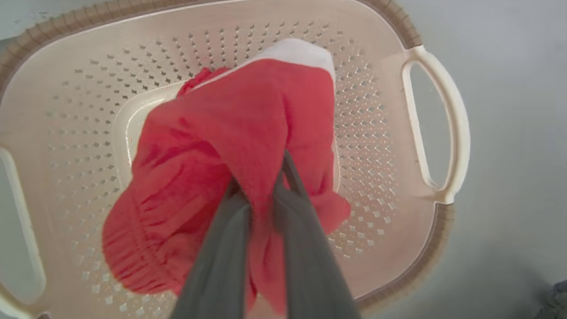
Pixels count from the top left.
the point at (385, 35) distance from viewpoint = 21.8 centimeters
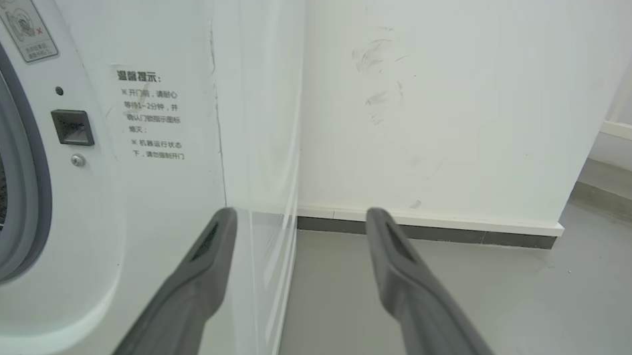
the point at (59, 305) distance from viewpoint = 28.0 centimeters
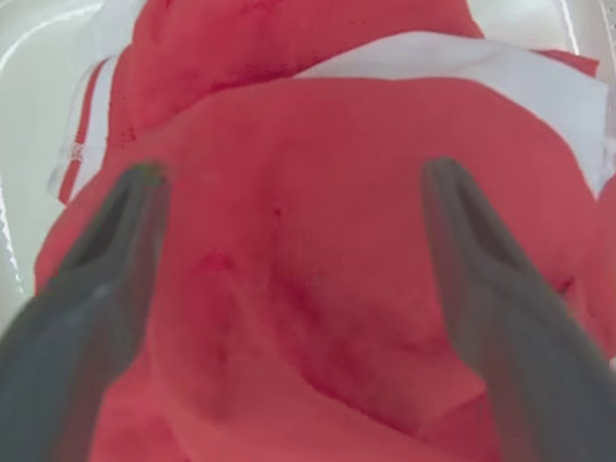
the point at (29, 97) distance from viewpoint = 24.1 centimeters
